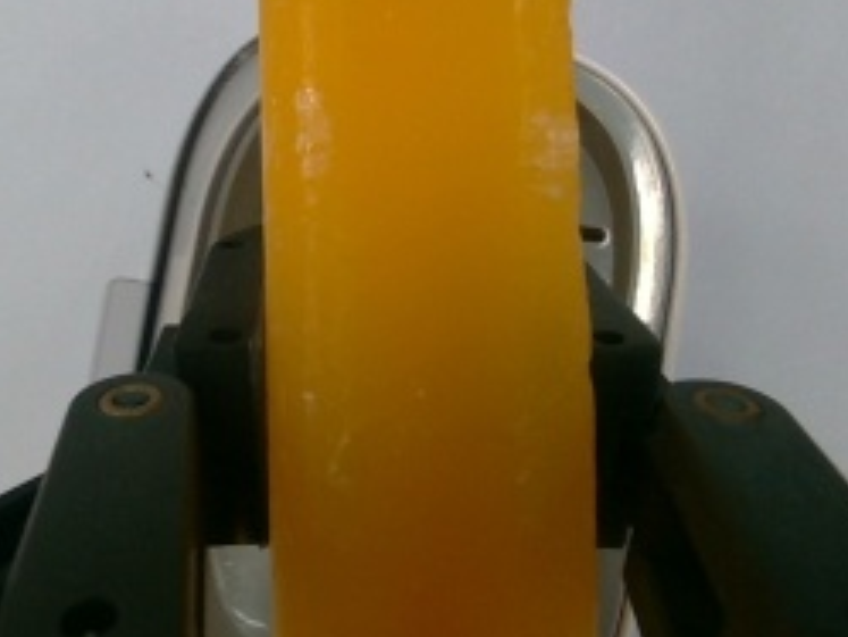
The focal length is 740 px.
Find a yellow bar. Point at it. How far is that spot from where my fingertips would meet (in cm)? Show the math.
Where the fingertips would meet: at (370, 275), depth ≈ 10.8 cm
Yellow bar: at (430, 396), depth ≈ 7.5 cm
Forward = object depth - fingertip depth = 7.5 - 10.8 = -3.3 cm
Right of the fingertips ≈ 0.5 cm
Down from the fingertips ≈ 1.4 cm
Straight-line distance = sqrt(forward^2 + right^2 + down^2) = sqrt((-3.3)^2 + 0.5^2 + 1.4^2) = 3.6 cm
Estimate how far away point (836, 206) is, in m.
0.167
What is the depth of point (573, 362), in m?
0.077
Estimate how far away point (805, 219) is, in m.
0.167
